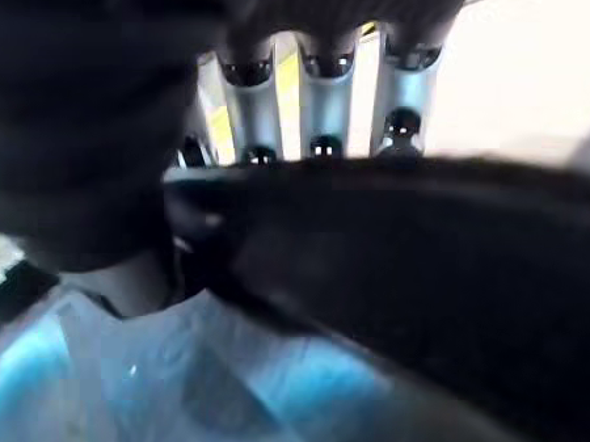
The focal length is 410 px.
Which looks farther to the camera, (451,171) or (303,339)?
(303,339)

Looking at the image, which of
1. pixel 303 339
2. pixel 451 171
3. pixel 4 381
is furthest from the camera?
pixel 4 381

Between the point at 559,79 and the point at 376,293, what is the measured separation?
0.140 meters

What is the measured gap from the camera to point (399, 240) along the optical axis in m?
0.090

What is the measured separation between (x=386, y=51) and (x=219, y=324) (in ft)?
0.293

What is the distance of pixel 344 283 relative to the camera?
99 mm

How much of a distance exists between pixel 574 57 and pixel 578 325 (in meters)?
0.155

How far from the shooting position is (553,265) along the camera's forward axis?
75mm

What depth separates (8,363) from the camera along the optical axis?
6.83 inches

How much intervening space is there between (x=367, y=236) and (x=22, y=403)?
148 millimetres

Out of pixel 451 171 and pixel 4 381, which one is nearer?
pixel 451 171

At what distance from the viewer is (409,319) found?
92 mm

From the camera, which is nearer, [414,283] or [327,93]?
[414,283]

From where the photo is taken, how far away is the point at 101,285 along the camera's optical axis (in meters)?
0.098

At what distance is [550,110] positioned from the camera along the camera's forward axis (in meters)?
0.162

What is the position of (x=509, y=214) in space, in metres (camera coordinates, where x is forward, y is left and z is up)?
(0.078, -0.039, 0.001)

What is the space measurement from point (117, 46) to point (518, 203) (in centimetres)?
7.0

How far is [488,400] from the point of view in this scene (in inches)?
3.23

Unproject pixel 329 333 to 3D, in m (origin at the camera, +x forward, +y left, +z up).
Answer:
(0.104, -0.009, -0.028)

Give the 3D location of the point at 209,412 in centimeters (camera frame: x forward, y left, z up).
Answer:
(10.8, 2.3, -5.1)

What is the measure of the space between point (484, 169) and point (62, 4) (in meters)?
0.074

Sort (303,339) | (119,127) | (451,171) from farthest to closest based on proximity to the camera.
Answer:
1. (303,339)
2. (451,171)
3. (119,127)

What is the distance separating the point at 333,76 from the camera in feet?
0.365
